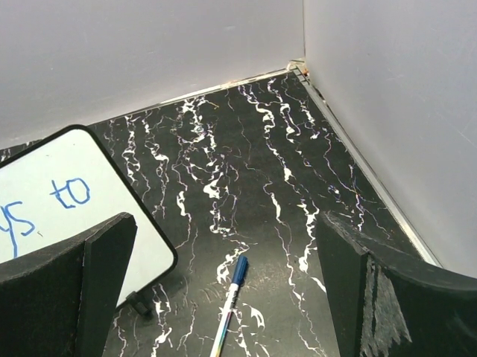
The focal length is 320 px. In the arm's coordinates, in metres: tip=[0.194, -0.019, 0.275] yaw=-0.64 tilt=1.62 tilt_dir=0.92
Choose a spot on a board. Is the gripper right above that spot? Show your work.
Board: at (45, 195)
Going straight down, the gripper lands: below the image
Gap right in the image ≈ -0.223 m
Gap up in the image ≈ 0.141 m
Image right, in the arm's axes = (cos(yaw), sin(yaw)) = (cos(-0.64), sin(-0.64)) = (0.802, -0.597)
Image up, in the arm's axes = (-sin(yaw), cos(yaw)) = (0.597, 0.802)
Move = gap right × image right + gap up × image up = -0.223 × (0.802, -0.597) + 0.141 × (0.597, 0.802) = (-0.095, 0.246) m
New position = tip + move = (0.194, -0.019) + (-0.095, 0.246) = (0.099, 0.227) m
Distance to move = √((-0.095)² + 0.246²) = 0.264 m
Lined up (within 0.02 m)? 0.264 ≥ 0.02, so no
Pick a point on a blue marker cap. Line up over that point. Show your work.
Blue marker cap: at (241, 265)
Going straight down, the gripper lands: below the image
Gap right in the image ≈ -0.034 m
Gap up in the image ≈ 0.117 m
Image right, in the arm's axes = (cos(yaw), sin(yaw)) = (cos(-0.64), sin(-0.64)) = (0.802, -0.597)
Image up, in the arm's axes = (-sin(yaw), cos(yaw)) = (0.597, 0.802)
Move = gap right × image right + gap up × image up = -0.034 × (0.802, -0.597) + 0.117 × (0.597, 0.802) = (0.043, 0.114) m
New position = tip + move = (0.194, -0.019) + (0.043, 0.114) = (0.237, 0.095) m
Distance to move = √(0.043² + 0.114²) = 0.122 m
Lined up to begin with (within 0.02 m)? 0.122 ≥ 0.02, so no
